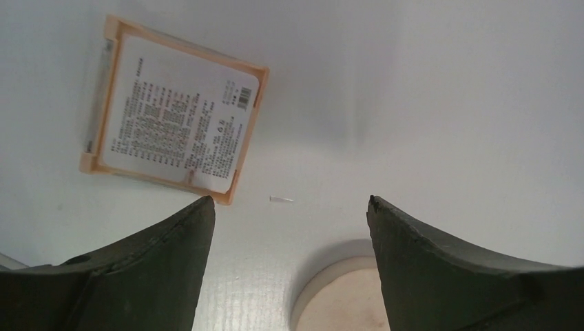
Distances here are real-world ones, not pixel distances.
Q1. Could you work out the distance between point (x=144, y=201) and point (x=422, y=58)?
A1. 16.2 cm

Q2. how far away is point (x=238, y=23) from point (x=392, y=245)
A2. 11.7 cm

Q3. i need the depth for point (x=487, y=19)
A3. 15.8 cm

Q4. Distance of point (x=530, y=227) from the lens?
A4. 20.3 cm

Q5. What depth does the camera see point (x=392, y=245) at?
A5. 11.2 cm

